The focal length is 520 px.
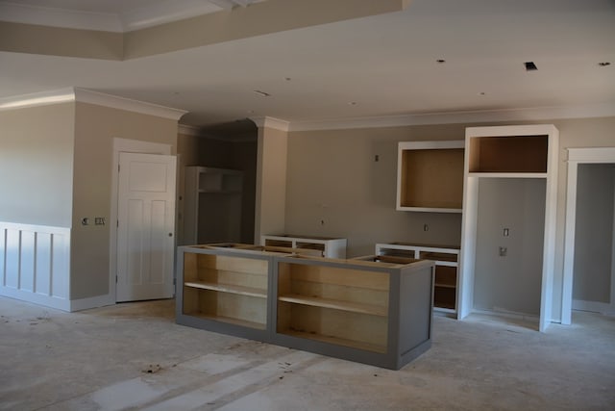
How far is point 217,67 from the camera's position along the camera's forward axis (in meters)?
4.70

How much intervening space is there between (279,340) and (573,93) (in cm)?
392

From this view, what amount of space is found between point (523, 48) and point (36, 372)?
4.41m

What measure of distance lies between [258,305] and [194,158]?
446 cm

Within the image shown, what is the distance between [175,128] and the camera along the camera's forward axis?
7.19 meters

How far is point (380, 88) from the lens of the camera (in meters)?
5.41

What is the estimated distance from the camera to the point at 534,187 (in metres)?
6.38

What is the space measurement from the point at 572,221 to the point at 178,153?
600 cm

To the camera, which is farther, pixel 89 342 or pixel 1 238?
pixel 1 238

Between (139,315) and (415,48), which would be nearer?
(415,48)

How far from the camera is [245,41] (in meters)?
3.89

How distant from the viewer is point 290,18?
3578 millimetres

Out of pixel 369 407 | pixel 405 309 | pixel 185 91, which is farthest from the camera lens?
pixel 185 91

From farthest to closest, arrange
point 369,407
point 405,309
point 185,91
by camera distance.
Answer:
point 185,91, point 405,309, point 369,407

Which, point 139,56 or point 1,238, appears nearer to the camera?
point 139,56

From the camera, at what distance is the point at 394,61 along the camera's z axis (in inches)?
168

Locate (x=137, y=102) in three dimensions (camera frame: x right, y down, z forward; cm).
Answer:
(-212, -129, 652)

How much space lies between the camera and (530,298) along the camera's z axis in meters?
6.44

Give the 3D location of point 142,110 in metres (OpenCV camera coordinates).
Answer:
(-2.12, -1.22, 6.69)

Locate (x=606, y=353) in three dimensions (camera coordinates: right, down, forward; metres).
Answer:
(2.85, 1.41, 4.95)

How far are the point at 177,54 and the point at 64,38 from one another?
105 cm

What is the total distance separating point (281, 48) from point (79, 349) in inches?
123

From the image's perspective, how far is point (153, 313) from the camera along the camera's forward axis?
6.07m
